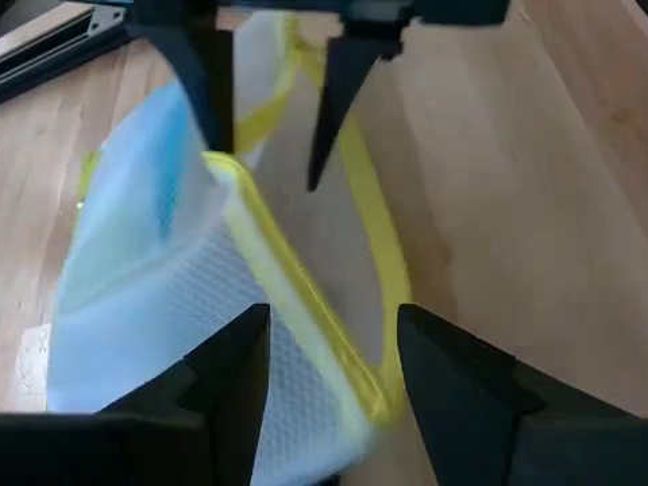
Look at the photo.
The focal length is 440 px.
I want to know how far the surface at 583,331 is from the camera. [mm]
about 197 millimetres

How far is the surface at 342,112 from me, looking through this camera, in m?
about 0.192 metres

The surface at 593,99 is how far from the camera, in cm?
about 24.9 centimetres

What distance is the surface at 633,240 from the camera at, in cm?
about 20.8 centimetres

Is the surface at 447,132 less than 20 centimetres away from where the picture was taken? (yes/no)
no

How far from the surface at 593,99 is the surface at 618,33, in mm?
about 50 millimetres

